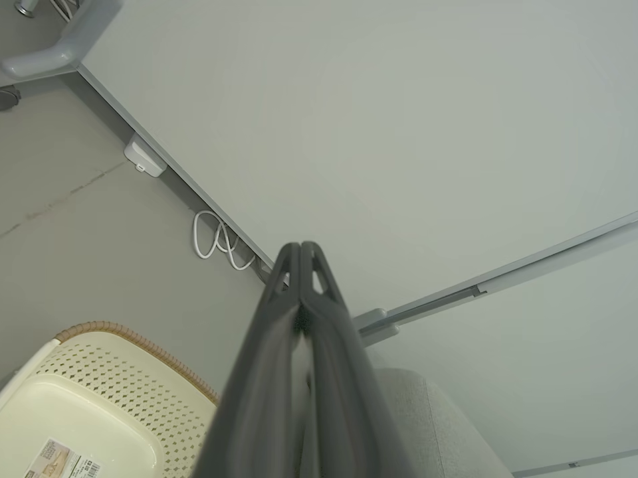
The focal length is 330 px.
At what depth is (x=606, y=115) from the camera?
1.969 ft

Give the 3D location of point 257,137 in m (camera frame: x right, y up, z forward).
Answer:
(-0.131, 0.219, 0.682)

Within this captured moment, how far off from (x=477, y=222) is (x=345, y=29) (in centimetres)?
50.6

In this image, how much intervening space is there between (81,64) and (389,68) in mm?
620

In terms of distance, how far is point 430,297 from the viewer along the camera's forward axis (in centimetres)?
90.5

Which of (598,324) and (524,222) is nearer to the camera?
(524,222)

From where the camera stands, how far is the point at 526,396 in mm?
1103

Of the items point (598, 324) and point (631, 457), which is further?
point (631, 457)

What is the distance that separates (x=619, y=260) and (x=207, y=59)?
1033 millimetres

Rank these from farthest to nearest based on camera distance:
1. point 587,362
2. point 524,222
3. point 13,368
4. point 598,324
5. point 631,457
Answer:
point 631,457 → point 587,362 → point 598,324 → point 524,222 → point 13,368

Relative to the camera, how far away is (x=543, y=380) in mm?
1048

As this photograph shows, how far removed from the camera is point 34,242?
1.588 ft

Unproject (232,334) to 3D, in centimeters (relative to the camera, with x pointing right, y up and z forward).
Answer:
(-20.0, -22.2, 75.2)

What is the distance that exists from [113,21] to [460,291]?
1.004m

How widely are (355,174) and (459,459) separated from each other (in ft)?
1.877

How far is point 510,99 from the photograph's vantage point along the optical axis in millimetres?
602

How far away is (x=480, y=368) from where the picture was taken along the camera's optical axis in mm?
1052

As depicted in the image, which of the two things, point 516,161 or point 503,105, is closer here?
point 503,105

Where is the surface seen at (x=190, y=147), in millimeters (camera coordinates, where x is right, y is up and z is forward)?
(-288, 205, 708)

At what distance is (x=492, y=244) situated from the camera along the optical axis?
79.1cm

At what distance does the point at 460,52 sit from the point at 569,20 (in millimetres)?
178

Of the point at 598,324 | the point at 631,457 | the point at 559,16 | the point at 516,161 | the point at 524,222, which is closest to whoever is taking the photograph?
the point at 559,16

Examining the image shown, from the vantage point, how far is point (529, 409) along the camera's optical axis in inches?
44.95
